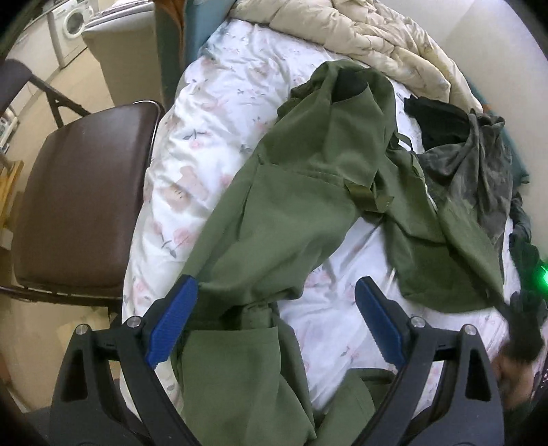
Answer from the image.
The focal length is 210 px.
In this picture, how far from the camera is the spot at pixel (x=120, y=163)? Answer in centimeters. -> 26.5 centimeters
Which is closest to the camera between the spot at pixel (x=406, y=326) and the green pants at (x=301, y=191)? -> The spot at pixel (x=406, y=326)
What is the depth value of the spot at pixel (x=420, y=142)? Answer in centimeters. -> 42.2 centimeters
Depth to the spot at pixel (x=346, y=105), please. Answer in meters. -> 0.227 meters
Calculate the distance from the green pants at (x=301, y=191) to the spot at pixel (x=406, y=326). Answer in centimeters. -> 18.2 centimeters
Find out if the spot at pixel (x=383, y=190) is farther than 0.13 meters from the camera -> Yes
